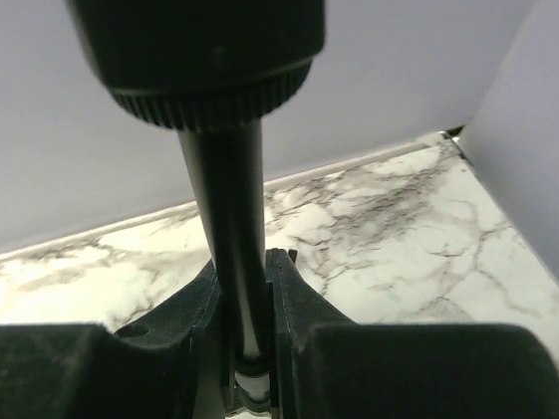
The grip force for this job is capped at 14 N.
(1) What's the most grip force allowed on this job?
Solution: 14 N
(2) Distance, the spot at pixel column 232, row 215 to point column 7, row 113?
Solution: About 232mm, straight-line.
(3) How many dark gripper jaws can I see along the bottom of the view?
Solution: There are two gripper jaws.
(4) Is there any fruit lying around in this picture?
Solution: No, there isn't any.
(5) How far does point column 182, row 246 lie from the point of view of this shot?
Solution: Somewhere near 330mm.
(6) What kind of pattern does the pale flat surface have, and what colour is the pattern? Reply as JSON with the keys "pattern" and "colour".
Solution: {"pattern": "marble veining", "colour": "grey"}
